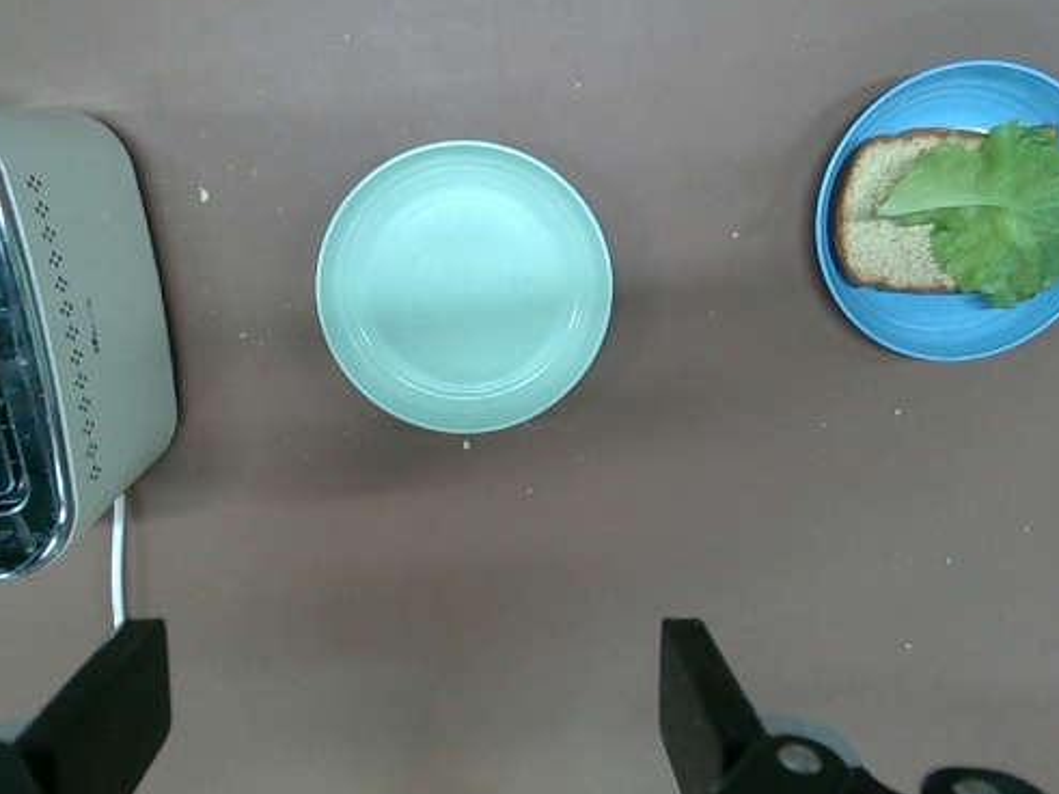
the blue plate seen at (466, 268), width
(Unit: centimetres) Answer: approximately 19.9 centimetres
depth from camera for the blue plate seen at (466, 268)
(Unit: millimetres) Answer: approximately 578 millimetres
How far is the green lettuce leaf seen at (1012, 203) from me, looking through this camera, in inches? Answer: approximately 21.3 inches
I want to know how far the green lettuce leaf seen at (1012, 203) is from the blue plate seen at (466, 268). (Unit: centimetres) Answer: approximately 36.1 centimetres
